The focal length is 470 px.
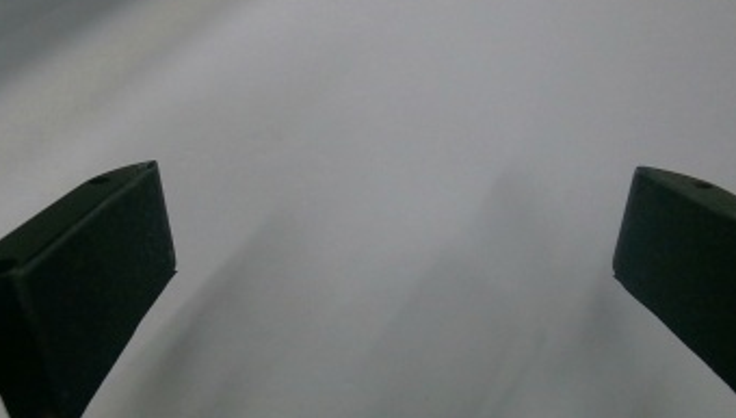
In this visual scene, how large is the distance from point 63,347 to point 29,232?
0.02 m

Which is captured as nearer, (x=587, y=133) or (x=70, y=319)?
(x=70, y=319)

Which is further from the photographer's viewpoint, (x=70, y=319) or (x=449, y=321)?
(x=449, y=321)

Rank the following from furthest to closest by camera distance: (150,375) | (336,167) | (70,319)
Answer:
(336,167) > (150,375) > (70,319)

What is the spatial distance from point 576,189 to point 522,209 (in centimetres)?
1.8

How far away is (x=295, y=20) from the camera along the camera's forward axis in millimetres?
155

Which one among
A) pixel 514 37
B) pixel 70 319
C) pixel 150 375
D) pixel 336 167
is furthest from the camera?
pixel 514 37

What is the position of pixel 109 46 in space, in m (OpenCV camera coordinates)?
(-0.083, -0.052, 0.146)

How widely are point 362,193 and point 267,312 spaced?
40 millimetres

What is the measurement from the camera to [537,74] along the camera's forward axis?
5.96 inches

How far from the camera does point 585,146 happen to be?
0.14 metres

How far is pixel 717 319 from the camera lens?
72 mm

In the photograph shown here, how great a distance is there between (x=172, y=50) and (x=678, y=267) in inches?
5.74

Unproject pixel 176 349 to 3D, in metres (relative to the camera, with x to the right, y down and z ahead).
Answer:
(-0.044, 0.032, 0.108)

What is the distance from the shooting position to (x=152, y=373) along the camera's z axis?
0.347 ft

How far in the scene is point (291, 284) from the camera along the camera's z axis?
11.7cm

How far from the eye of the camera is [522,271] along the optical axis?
0.401 ft

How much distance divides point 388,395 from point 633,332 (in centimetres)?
6.2

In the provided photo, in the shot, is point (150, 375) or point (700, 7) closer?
point (150, 375)

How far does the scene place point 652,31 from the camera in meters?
0.16

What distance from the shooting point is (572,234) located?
0.418 ft

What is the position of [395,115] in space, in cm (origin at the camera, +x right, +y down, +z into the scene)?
(0.8, -2.8, 14.1)

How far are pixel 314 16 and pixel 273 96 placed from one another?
3.6 cm
